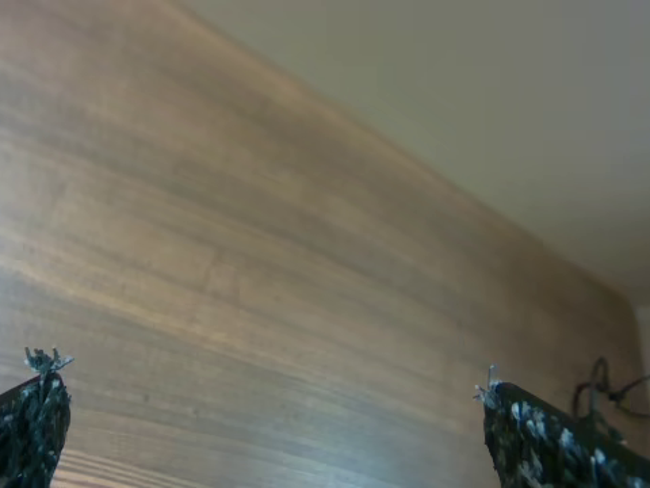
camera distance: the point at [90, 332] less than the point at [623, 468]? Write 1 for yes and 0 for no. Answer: 0
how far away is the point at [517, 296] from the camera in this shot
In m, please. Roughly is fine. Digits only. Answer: 0.78
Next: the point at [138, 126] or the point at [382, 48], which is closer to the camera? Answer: point at [138, 126]
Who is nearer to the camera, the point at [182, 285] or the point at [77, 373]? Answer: point at [77, 373]
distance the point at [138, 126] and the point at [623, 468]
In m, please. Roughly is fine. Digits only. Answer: 0.49
